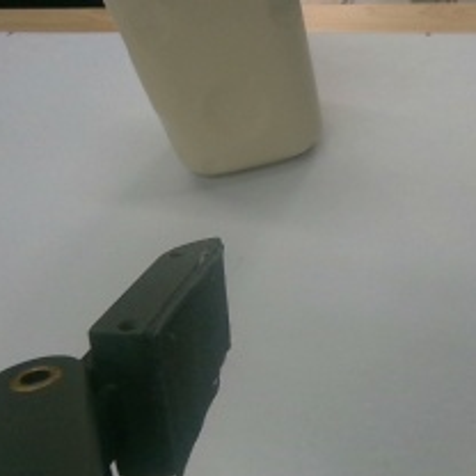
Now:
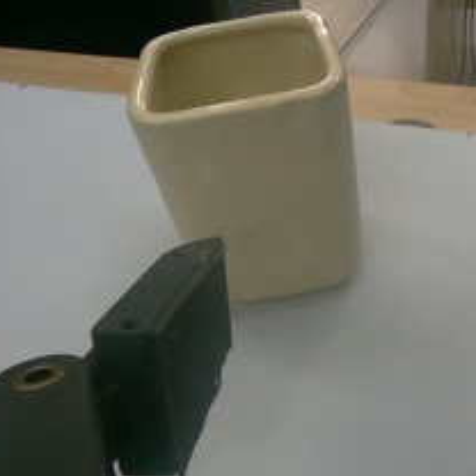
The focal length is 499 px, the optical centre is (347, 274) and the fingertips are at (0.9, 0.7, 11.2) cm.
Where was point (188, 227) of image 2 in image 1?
[161, 103]
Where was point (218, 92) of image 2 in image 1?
out of view
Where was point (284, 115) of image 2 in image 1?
out of view
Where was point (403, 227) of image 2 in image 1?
[363, 110]
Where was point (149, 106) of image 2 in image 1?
out of view
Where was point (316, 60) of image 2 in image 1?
out of view
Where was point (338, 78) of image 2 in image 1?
out of view
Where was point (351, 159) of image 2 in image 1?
[298, 19]
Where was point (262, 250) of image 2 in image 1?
[223, 117]
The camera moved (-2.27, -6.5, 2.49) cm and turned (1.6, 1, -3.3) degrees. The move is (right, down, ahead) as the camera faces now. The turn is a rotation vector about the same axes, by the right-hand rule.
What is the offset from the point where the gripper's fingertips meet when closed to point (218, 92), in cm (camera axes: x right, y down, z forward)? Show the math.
In image 1: out of view, so can't triangulate
Estimated depth ≈ 23.9 cm
Right of the camera = (x − centre x) × depth ÷ focal length = (218 − 347) × 23.9 ÷ 499 = -6.2 cm
Down from the camera = (y − centre y) × depth ÷ focal length = (92 − 274) × 23.9 ÷ 499 = -8.7 cm
Offset = (right, down, depth) − fingertips = (-6.2, -8.7, 23.9) − (0.9, 0.7, 11.2) = (-7.1, -9.4, 12.7) cm
Between the fingers? no
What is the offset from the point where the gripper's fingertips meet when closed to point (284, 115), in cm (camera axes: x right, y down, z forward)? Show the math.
In image 1: out of view, so can't triangulate
Estimated depth ≈ 17.9 cm
Right of the camera = (x − centre x) × depth ÷ focal length = (284 − 347) × 17.9 ÷ 499 = -2.3 cm
Down from the camera = (y − centre y) × depth ÷ focal length = (115 − 274) × 17.9 ÷ 499 = -5.7 cm
Offset = (right, down, depth) − fingertips = (-2.3, -5.7, 17.9) − (0.9, 0.7, 11.2) = (-3.2, -6.4, 6.7) cm
Between the fingers? no
